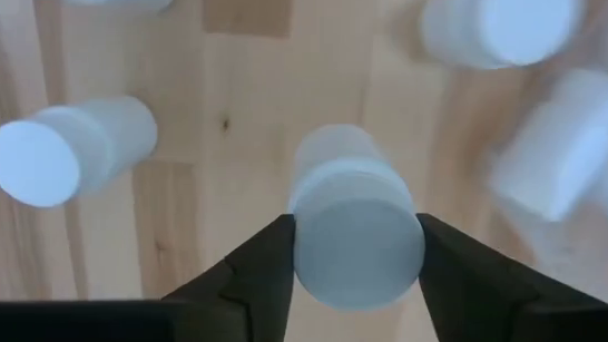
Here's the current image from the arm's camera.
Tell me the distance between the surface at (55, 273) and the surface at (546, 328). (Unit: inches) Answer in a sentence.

The segment joining the surface at (55, 273) and the surface at (546, 328) has a length of 11.1 in.

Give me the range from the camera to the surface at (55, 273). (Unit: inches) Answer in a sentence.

Looking through the camera, the surface at (55, 273) is about 9.6 in away.

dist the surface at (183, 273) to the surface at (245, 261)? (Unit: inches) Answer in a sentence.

The estimated distance from the surface at (245, 261) to the surface at (183, 273) is 7.4 in.

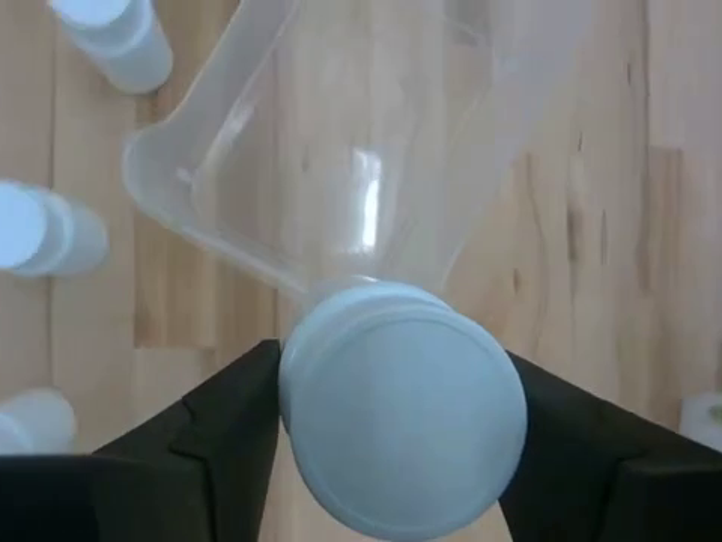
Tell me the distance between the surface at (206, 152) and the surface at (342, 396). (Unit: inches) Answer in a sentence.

The segment joining the surface at (206, 152) and the surface at (342, 396) has a length of 9.0 in.

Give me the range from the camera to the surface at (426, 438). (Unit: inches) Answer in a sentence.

Looking through the camera, the surface at (426, 438) is about 2.9 in away.

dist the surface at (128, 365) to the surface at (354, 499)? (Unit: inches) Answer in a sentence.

The estimated distance from the surface at (354, 499) to the surface at (128, 365) is 9.0 in.

